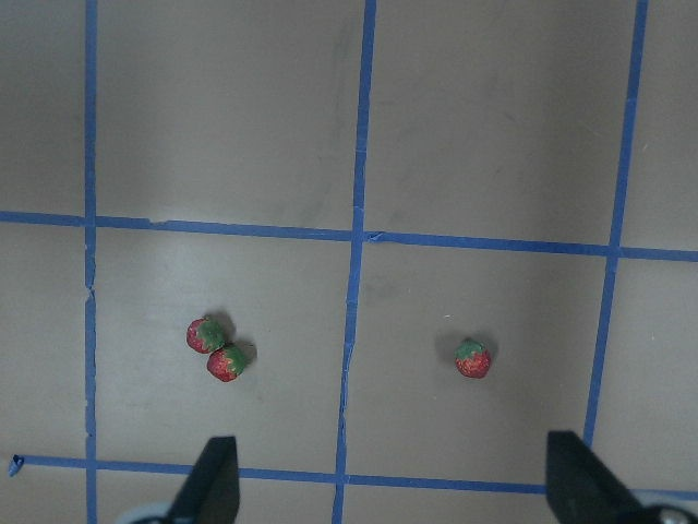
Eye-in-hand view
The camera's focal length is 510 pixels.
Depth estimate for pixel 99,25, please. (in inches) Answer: approx. 17.2 inches
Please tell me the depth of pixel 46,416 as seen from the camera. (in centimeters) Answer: approx. 48.5 centimeters
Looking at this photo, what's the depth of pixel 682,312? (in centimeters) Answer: approx. 47.4 centimeters
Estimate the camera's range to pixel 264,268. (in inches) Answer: approx. 18.4 inches
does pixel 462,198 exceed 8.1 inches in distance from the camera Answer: yes
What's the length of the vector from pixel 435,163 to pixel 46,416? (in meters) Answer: approx. 0.440 meters
